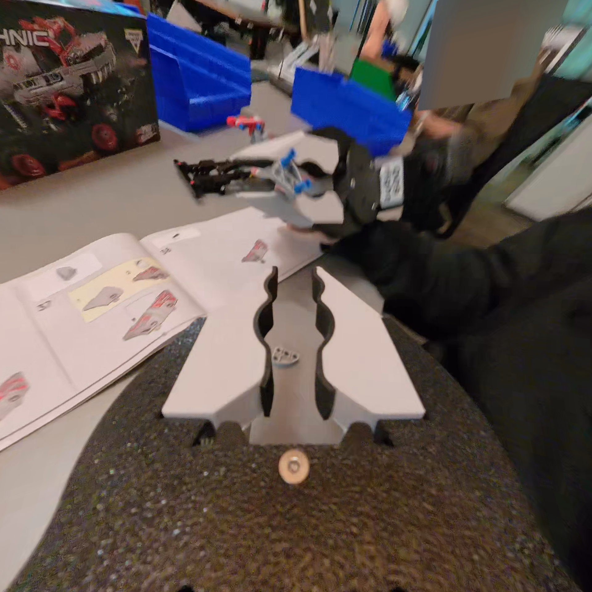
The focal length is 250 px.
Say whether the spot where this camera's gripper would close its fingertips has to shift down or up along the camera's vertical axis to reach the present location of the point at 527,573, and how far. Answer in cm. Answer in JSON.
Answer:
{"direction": "down", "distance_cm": 5.7}

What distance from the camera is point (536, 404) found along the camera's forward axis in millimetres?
199

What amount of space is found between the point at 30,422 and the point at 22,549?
0.203 ft

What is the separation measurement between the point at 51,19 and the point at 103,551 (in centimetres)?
41.0

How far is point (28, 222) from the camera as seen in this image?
0.793ft

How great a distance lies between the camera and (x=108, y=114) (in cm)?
31.7

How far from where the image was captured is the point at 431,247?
1.072 ft

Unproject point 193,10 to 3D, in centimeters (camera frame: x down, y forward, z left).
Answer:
(-297.7, 259.1, 106.9)

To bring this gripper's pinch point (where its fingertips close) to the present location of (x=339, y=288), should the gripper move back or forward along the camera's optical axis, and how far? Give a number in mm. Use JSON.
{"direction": "back", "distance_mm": 38}

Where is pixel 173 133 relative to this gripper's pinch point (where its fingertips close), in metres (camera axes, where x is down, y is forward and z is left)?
(-0.272, 0.286, 0.217)

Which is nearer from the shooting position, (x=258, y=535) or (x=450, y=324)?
(x=258, y=535)

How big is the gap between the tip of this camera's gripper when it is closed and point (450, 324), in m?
0.281

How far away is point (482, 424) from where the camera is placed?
0.061 m

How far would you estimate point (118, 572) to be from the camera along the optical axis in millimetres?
38

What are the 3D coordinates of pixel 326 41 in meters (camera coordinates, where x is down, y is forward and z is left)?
(-0.987, 0.963, -0.119)

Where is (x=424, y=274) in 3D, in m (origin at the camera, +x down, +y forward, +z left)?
(-0.028, 0.319, -0.165)

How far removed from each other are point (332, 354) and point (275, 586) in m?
0.052

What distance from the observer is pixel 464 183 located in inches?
7.61

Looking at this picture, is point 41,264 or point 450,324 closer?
point 41,264

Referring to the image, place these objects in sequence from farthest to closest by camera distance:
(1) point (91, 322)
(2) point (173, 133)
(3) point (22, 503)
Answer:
(2) point (173, 133) → (1) point (91, 322) → (3) point (22, 503)

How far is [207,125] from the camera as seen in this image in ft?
1.595

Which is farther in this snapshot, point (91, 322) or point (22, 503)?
point (91, 322)

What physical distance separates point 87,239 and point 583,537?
43.9 centimetres

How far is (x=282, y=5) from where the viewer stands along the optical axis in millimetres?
3408

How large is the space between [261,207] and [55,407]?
0.616 feet

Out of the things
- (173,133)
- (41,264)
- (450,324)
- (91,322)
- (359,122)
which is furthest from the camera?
(359,122)
